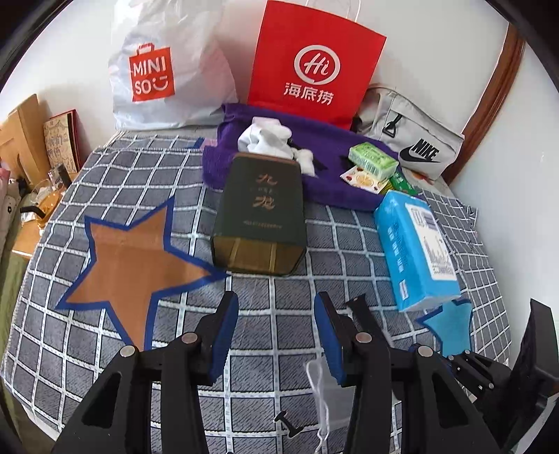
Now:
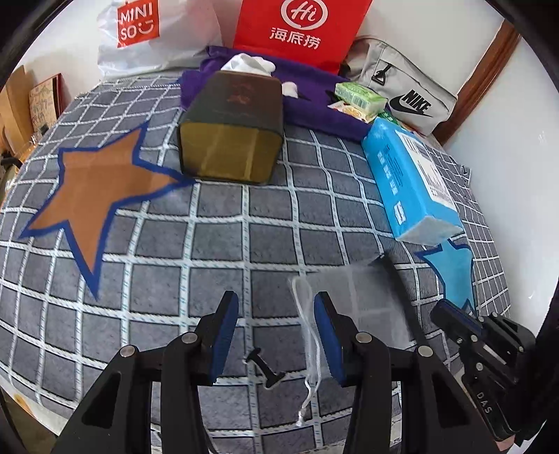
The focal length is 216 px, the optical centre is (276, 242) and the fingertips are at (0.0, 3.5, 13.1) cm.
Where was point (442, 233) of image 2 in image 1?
[442, 301]
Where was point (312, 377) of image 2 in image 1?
[322, 430]
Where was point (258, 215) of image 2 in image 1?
[282, 307]
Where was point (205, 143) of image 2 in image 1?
[233, 237]
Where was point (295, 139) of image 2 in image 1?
[313, 221]
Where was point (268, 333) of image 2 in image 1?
[291, 400]
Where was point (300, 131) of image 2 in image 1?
[317, 209]
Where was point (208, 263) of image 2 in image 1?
[245, 352]
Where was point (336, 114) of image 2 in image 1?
[351, 190]
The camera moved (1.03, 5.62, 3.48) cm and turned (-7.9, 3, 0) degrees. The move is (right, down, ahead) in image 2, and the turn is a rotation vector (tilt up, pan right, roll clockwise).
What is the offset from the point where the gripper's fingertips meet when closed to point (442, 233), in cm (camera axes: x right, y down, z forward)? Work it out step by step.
Same point in image 1: (442, 301)
Lens distortion: too large to triangulate
Estimated depth ≈ 19.2 cm
Right of the camera ≈ 19.1 cm
Down from the camera ≈ -1.0 cm
Offset = (right, down, depth) - fingertips = (19.1, -1.0, 19.2) - (0.0, 3.5, 13.1) = (19.1, -4.5, 6.1) cm
Between the fingers? no
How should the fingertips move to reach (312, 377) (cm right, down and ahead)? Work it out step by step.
Same point in image 1: (322, 430)
Lens distortion: too large to triangulate
Estimated depth ≈ 12.8 cm
Right of the camera ≈ 2.5 cm
Down from the camera ≈ 9.4 cm
Offset = (right, down, depth) - fingertips = (2.5, 9.4, 12.8) - (0.0, 3.5, 13.1) = (2.5, 5.9, -0.3) cm
Between the fingers? no
